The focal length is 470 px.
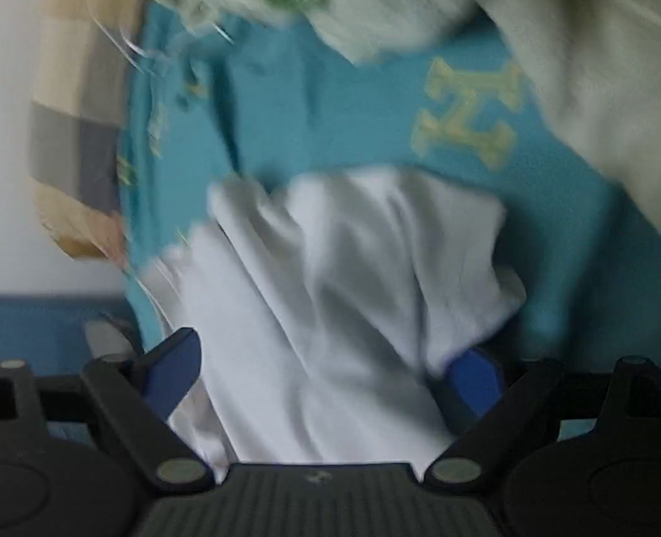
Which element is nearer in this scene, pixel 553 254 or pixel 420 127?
pixel 553 254

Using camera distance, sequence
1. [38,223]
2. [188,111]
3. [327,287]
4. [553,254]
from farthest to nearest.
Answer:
[38,223] > [188,111] > [327,287] > [553,254]

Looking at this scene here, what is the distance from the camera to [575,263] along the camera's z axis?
11.9 centimetres

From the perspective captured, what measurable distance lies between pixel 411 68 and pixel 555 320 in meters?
0.129

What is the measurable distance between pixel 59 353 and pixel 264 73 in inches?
47.11

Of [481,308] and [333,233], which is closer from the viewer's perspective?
[481,308]

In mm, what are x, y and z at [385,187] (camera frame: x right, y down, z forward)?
(21, -30, 172)

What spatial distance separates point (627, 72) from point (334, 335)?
0.124 m

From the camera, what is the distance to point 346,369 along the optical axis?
0.162 meters

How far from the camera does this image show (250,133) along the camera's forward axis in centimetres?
32.3

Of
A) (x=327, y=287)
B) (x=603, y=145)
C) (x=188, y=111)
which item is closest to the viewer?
(x=603, y=145)

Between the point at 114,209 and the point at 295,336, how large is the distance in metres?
0.708

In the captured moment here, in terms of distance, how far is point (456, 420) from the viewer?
0.149 m

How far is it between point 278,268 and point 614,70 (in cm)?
16.7

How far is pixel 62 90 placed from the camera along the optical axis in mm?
729

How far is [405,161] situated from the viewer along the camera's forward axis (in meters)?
0.193

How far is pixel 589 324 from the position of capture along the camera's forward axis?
0.117 metres

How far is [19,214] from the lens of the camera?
1008mm

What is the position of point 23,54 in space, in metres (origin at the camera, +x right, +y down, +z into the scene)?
(-0.696, -0.467, 0.818)

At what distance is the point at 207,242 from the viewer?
262 mm

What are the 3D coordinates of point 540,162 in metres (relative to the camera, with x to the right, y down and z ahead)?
(0.066, -0.032, 0.135)

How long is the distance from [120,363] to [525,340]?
0.109 meters
